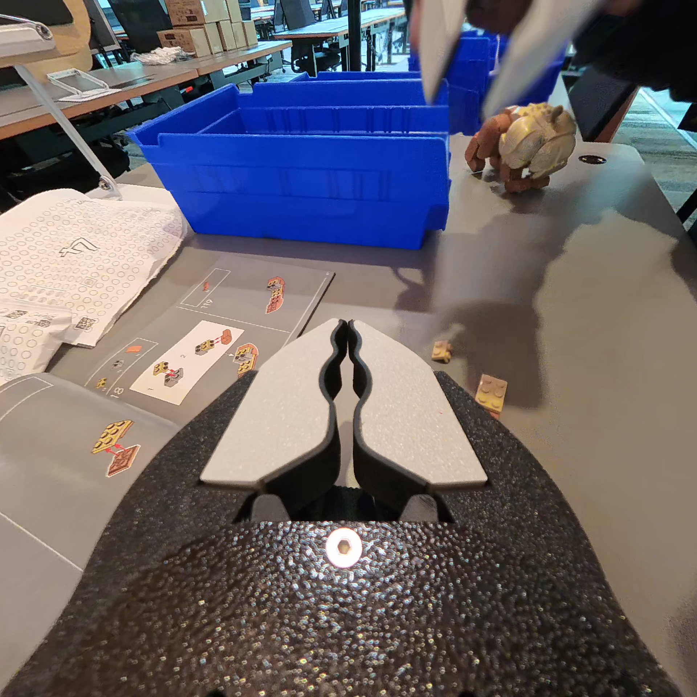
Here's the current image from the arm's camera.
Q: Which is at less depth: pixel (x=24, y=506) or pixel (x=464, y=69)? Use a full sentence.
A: Comparing pixel (x=24, y=506) and pixel (x=464, y=69), the smaller distance from the camera belongs to pixel (x=24, y=506).
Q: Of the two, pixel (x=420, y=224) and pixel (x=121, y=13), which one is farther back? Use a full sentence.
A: Of pixel (x=420, y=224) and pixel (x=121, y=13), the one sitting further away is pixel (x=121, y=13).
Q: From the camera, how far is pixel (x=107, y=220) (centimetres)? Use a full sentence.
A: Relative to the camera, pixel (x=107, y=220) sits at a depth of 31.6 centimetres.
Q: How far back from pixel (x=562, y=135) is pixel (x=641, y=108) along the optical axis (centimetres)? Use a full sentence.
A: Relative to the camera, pixel (x=641, y=108) is deeper than pixel (x=562, y=135) by 261.9 centimetres.
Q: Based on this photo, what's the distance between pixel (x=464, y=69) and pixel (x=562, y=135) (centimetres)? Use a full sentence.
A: The actual distance between pixel (x=464, y=69) and pixel (x=562, y=135) is close to 46.8 centimetres.
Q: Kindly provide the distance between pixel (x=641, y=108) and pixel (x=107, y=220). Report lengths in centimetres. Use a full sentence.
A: The 3D distance between pixel (x=641, y=108) and pixel (x=107, y=220) comes to 471.5 centimetres.
